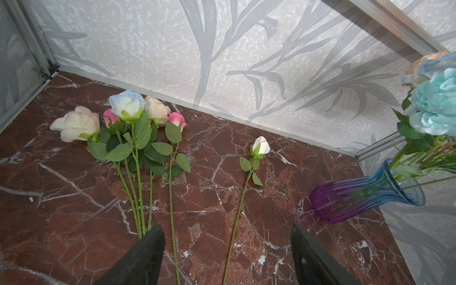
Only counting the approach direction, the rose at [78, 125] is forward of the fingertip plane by 0.233 meters.
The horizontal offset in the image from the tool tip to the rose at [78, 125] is 0.286 meters left.
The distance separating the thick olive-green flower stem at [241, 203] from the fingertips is 0.329 meters.
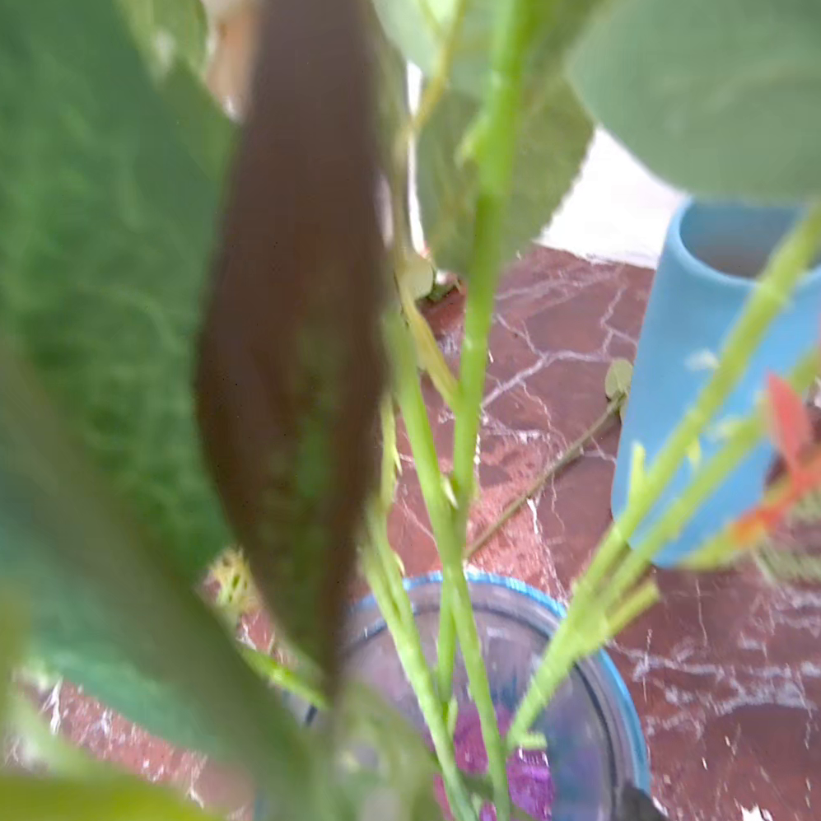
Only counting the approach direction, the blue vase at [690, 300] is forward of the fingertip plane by 0.175 meters.
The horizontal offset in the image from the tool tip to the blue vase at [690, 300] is 0.098 meters right.
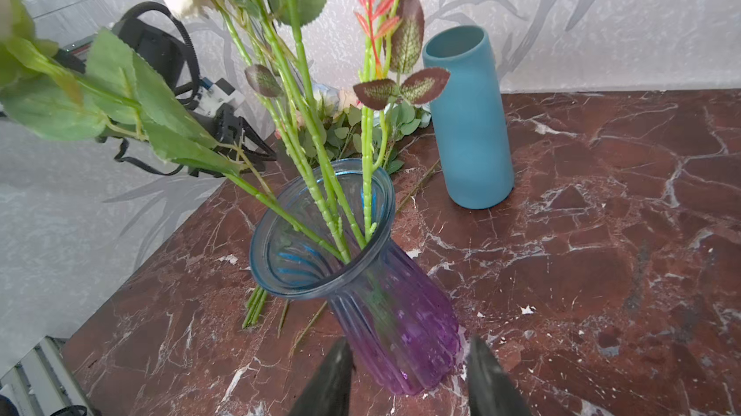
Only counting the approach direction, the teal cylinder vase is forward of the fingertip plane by 0.262 meters.
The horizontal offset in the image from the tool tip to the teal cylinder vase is 0.072 meters right.
